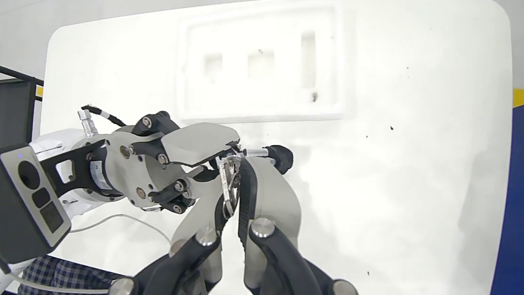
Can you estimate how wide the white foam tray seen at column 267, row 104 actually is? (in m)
0.318 m wide.
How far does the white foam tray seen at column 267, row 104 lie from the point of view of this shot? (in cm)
The depth is 40.0 cm.
